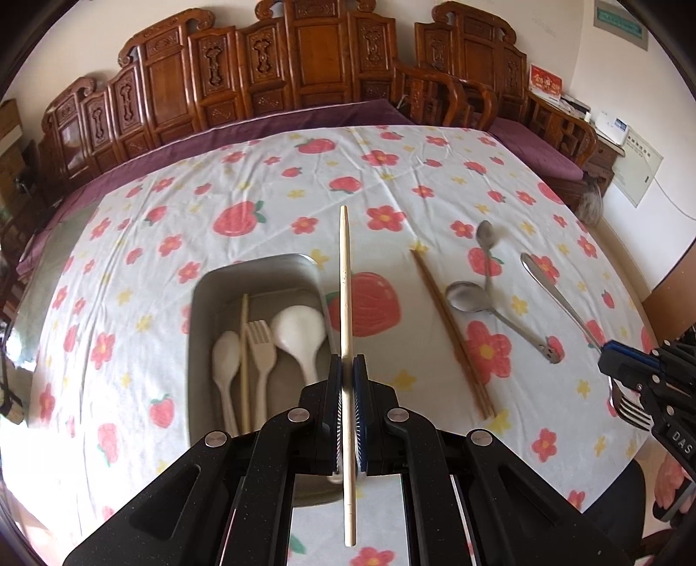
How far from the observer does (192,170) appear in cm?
46.0

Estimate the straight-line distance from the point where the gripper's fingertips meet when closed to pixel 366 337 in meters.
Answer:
0.126

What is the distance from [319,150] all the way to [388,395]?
49.7 centimetres

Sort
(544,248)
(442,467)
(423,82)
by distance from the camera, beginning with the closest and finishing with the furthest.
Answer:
(442,467)
(544,248)
(423,82)

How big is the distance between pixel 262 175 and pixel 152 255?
23.2 centimetres

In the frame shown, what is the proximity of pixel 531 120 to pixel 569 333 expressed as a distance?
1459 millimetres

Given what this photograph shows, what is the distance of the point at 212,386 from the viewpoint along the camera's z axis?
211mm

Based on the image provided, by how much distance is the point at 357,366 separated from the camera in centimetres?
10.9

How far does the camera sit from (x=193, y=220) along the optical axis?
0.361 metres

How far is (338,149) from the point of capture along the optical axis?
18.48 inches

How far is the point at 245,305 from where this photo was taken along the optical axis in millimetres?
267

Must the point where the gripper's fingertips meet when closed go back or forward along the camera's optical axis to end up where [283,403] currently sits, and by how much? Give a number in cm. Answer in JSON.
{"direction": "forward", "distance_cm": 8.7}

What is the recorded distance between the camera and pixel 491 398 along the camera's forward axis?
8.54 inches

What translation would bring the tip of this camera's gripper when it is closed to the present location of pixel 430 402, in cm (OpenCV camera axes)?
(7.5, 6.0, 8.9)

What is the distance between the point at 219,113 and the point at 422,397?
1.296 meters

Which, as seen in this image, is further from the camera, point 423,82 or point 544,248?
point 423,82

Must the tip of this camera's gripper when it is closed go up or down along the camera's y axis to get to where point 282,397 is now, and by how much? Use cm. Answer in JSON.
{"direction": "down", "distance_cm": 5.5}

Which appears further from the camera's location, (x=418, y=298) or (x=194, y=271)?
(x=194, y=271)

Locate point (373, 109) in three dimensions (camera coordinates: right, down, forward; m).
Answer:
(0.106, -0.769, 0.903)

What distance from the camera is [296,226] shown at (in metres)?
0.343

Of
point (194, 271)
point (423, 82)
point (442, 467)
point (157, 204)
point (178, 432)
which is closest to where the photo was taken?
point (442, 467)

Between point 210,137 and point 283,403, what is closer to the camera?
point 283,403

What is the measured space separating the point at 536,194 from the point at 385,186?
1.065ft

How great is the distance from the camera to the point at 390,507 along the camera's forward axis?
168mm

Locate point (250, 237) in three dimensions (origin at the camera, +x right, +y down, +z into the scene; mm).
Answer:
(-129, -77, 333)

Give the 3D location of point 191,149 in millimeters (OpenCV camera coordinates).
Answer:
(-594, -557, 780)

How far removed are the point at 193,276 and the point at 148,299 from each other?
74 millimetres
